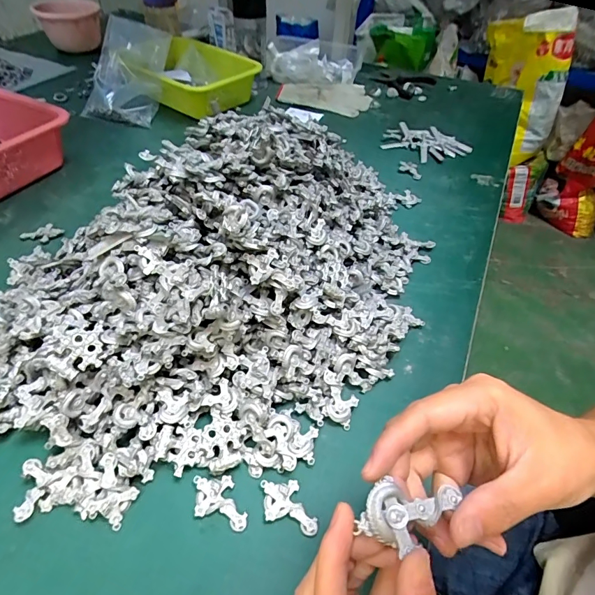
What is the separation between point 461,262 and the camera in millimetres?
510

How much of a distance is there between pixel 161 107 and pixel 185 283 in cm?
60.1

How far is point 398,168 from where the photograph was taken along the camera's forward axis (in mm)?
665

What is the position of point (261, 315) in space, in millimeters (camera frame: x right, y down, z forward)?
(-31, 16, 352)

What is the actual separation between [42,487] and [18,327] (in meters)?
0.139

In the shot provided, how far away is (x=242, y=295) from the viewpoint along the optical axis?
35.4 centimetres

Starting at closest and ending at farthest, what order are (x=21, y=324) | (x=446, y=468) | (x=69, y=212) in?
(x=446, y=468) → (x=21, y=324) → (x=69, y=212)

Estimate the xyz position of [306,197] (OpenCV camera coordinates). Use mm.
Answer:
(10, -105, 418)

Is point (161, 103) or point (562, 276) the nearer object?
point (161, 103)

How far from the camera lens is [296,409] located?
0.358 m

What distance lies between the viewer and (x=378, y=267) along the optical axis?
18.56 inches

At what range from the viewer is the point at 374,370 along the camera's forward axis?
378 millimetres

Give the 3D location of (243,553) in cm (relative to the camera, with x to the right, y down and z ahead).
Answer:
(-3.8, 18.2, 28.9)

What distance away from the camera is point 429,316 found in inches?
17.40

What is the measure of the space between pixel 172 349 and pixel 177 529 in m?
0.131

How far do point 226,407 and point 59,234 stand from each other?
35.7 cm

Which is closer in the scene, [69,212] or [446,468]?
[446,468]

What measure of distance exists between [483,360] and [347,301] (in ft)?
3.649

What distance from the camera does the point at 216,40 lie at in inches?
40.16

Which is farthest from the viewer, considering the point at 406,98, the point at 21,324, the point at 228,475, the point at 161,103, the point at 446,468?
the point at 406,98

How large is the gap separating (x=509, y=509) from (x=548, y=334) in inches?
57.85

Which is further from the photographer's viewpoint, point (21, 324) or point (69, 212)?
point (69, 212)

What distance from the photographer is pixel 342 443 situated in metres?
0.344
